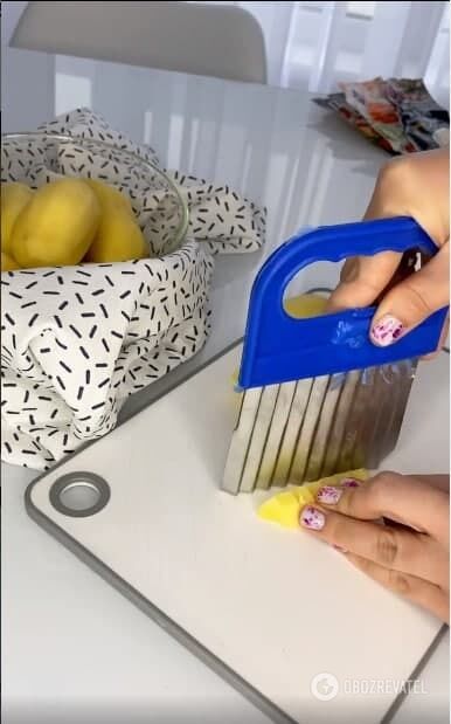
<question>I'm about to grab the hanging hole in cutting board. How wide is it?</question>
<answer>30 mm.</answer>
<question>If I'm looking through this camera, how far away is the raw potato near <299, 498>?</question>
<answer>642 mm.</answer>
